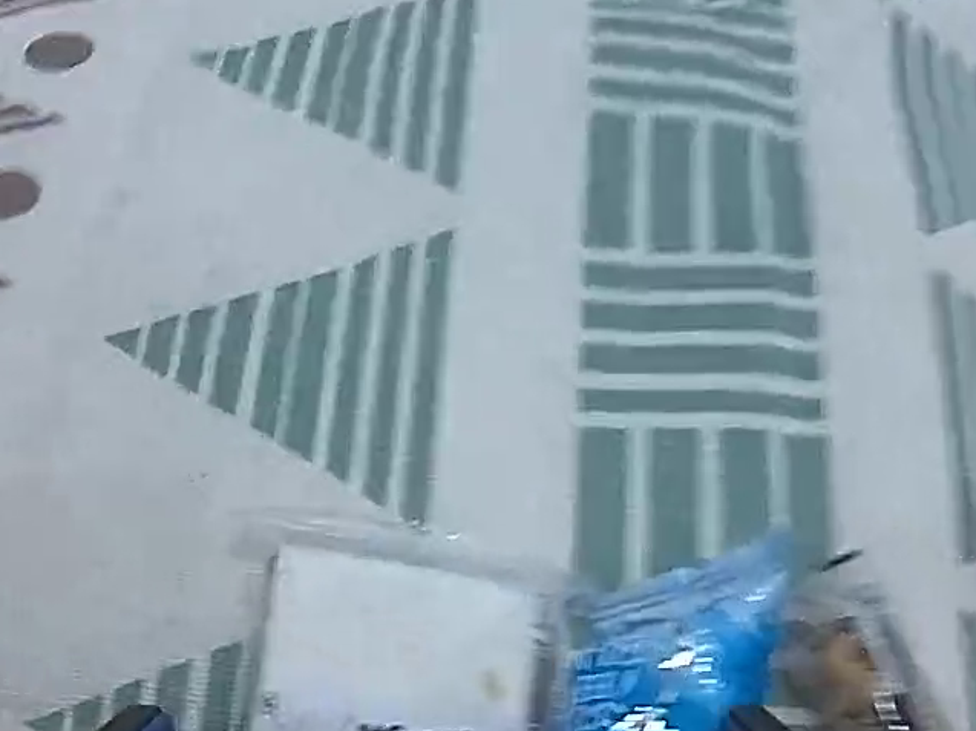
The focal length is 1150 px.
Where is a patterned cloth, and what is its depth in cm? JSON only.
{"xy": [106, 132], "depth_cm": 26.0}
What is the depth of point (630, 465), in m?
0.234
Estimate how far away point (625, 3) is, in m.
0.289
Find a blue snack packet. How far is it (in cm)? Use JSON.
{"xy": [676, 650], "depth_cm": 19.2}
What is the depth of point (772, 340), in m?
0.247
